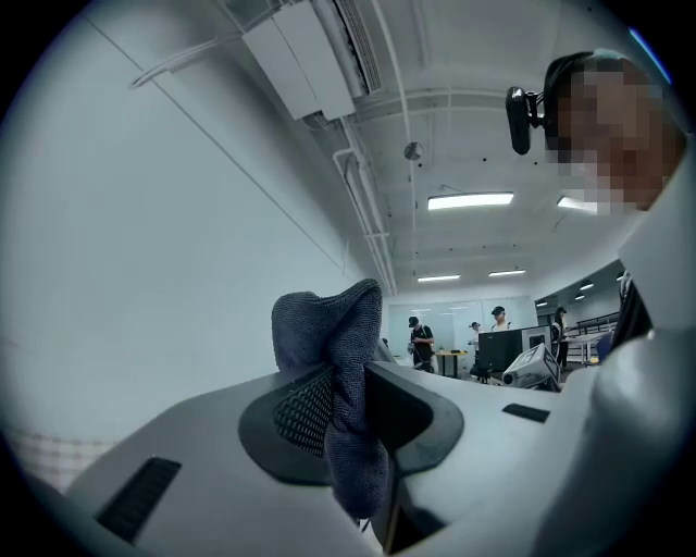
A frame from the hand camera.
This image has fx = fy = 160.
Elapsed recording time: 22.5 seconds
1. Has the point at (436, 256) got more than 2.1 m of space between it and the camera?
Yes.
2. What is the distance between the camera and the cloth at (350, 376)?
0.09 m.
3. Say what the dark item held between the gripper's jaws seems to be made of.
soft terry-like fabric
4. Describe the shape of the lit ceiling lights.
long and rectangular
5. What's the spatial distance between the cloth at (350, 376) and the point at (464, 308)?
5.81 m.
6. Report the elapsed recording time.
22.5 seconds
7. The point at (461, 219) is how far from the point at (356, 412)?
4.33 m.
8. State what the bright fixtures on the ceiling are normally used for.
lighting the room
